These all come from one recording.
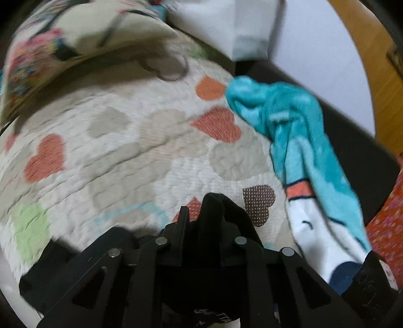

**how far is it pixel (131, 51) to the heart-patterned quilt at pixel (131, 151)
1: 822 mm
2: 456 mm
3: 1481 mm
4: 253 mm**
4

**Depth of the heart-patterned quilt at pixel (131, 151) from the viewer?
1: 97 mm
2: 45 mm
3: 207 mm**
3

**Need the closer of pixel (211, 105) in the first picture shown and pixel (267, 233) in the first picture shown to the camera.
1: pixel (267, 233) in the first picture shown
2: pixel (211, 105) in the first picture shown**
1

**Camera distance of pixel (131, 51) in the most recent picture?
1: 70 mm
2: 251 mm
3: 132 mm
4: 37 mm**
2

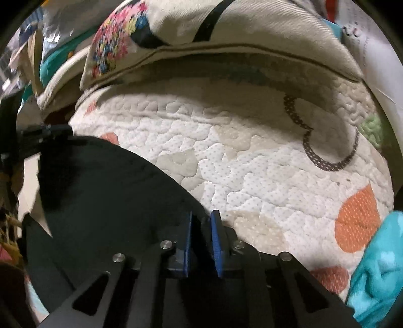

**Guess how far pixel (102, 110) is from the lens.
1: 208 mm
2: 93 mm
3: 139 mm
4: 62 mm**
1

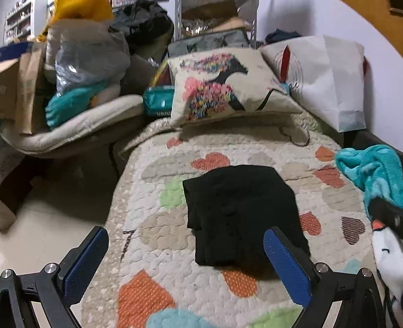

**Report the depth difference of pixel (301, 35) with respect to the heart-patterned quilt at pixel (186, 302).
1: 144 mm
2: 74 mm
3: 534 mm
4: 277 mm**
4

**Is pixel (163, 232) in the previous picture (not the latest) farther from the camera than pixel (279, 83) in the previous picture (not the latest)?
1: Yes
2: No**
2

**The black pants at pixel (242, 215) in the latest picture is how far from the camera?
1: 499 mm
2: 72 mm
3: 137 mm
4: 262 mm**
4

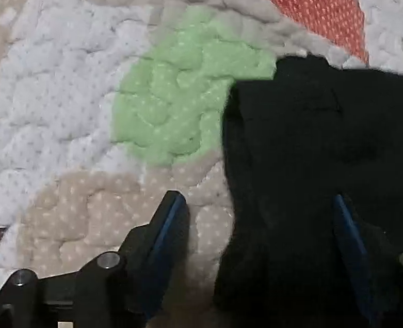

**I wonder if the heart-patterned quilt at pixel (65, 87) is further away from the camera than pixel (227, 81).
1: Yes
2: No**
2

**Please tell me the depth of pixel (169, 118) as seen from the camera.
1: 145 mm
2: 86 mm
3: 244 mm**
1

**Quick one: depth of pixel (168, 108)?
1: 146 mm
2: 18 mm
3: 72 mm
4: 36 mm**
1

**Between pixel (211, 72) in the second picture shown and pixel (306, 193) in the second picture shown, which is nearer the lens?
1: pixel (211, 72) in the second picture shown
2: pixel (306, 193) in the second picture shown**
2

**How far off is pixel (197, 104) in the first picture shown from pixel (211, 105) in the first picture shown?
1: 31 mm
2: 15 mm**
1

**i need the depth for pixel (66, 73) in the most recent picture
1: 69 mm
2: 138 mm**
2

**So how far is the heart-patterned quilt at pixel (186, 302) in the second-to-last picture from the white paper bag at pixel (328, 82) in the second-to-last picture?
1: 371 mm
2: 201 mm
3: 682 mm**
3

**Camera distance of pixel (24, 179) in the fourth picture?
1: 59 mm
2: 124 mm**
2

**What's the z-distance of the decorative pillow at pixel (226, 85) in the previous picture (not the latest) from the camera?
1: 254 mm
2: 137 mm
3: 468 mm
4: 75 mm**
3

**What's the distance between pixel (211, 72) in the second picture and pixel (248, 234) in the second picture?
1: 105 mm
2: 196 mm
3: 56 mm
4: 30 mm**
2

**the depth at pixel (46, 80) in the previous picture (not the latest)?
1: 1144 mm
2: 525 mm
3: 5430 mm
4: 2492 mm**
2

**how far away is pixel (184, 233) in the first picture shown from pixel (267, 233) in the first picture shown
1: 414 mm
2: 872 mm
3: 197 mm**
3

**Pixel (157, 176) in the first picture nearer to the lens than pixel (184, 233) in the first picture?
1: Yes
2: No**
2

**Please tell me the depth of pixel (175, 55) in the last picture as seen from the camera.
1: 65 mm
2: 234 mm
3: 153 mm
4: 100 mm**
3

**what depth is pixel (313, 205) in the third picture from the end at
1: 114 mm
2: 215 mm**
1

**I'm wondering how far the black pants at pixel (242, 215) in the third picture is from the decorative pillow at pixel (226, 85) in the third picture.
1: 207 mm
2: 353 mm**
2

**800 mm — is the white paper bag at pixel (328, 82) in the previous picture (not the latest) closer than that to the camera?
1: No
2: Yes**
2

